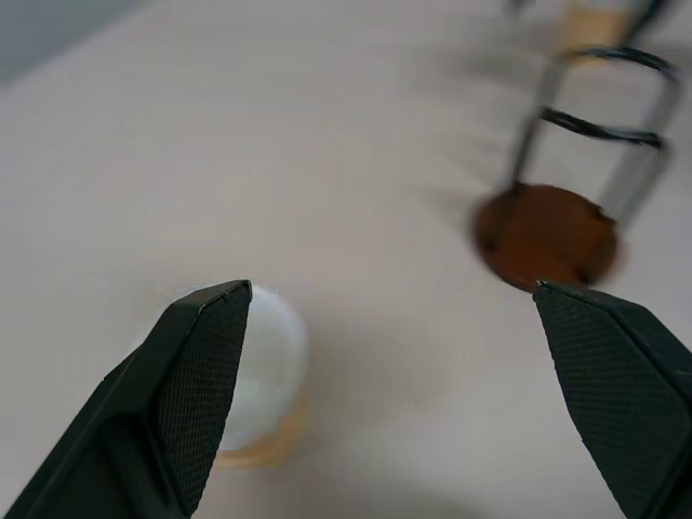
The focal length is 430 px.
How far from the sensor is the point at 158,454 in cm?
6.1

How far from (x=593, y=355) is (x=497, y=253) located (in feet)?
0.765

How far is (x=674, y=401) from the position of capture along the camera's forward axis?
0.198ft

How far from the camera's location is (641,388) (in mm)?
66

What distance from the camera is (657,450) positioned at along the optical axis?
6.3 centimetres

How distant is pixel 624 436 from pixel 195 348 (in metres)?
0.073

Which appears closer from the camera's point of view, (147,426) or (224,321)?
(147,426)

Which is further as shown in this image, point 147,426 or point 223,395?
point 223,395

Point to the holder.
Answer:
(547,235)

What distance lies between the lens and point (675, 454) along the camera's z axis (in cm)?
6.1

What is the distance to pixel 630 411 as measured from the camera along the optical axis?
2.71 inches

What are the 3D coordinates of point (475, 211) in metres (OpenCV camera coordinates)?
(0.101, -0.039, 0.333)

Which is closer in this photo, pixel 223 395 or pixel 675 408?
pixel 675 408

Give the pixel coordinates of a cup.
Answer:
(265,378)

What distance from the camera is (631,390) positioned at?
6.9 cm

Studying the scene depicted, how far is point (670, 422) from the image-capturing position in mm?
61

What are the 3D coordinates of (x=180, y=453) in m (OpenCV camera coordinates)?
(-0.026, 0.030, 0.065)
